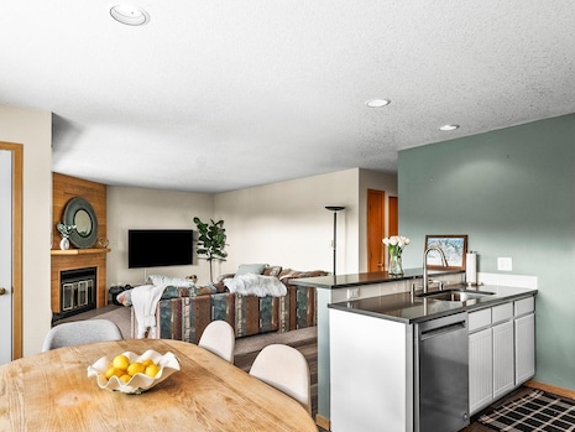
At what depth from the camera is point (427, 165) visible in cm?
446

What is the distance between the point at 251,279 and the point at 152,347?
121 inches

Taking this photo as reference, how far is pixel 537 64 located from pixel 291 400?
2.39 m

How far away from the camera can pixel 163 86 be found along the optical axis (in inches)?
105

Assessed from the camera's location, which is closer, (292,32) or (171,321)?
(292,32)

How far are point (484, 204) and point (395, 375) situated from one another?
2349mm

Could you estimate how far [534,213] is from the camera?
358cm

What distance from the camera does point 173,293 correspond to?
4.50m

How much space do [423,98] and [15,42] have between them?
264 cm

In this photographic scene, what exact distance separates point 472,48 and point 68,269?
6785 mm

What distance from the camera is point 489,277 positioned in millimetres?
3873

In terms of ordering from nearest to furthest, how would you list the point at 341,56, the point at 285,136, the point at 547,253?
the point at 341,56 → the point at 547,253 → the point at 285,136

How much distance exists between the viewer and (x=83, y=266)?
6.99 metres

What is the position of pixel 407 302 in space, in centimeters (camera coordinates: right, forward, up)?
(86, 283, -62)

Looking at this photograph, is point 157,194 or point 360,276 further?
point 157,194

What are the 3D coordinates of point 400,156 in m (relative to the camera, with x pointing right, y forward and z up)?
(1.34, 4.73, 0.71)

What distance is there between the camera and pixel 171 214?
883 centimetres

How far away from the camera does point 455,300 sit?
137 inches

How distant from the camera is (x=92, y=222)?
7194 millimetres

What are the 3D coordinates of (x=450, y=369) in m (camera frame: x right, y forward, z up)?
(1.03, 2.50, -0.98)

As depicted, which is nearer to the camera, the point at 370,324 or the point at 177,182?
the point at 370,324

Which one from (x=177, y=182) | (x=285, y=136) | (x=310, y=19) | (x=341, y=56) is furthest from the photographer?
(x=177, y=182)

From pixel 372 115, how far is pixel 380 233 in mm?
3754
